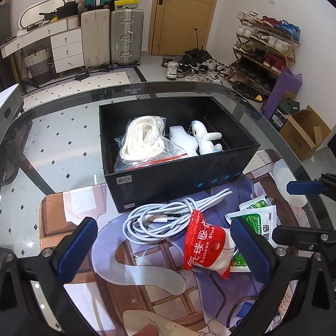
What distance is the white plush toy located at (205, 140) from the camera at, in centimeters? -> 21.4
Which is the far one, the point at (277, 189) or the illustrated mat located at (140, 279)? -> point at (277, 189)
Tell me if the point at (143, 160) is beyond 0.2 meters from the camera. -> No.
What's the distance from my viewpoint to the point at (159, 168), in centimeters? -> 13.4
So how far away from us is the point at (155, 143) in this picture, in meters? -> 0.173
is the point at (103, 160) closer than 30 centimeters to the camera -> Yes.
